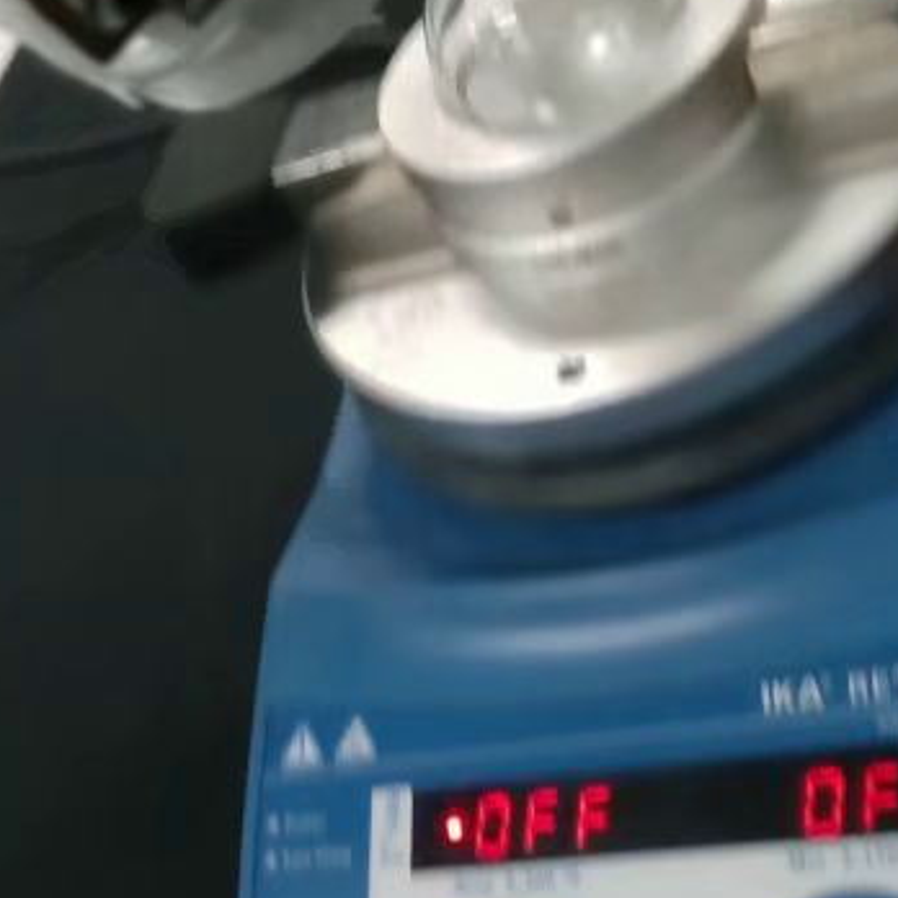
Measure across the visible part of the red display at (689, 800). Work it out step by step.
Real size ≈ 1.3 cm
Edges: (687, 769), (694, 844)
Size in the image = √((694 - 687)² + (844 - 769)²) = 75 px
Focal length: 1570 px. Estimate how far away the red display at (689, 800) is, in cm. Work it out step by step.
Depth = focal length × real size / size in the image = 1570 × 1.3 / 75 = 27.2 cm
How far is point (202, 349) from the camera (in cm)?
50.6
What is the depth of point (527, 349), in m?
0.305
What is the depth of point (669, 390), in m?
0.287
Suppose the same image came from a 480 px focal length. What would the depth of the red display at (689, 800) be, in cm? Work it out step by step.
Depth = focal length × real size / size in the image = 480 × 1.3 / 75 = 8.3 cm
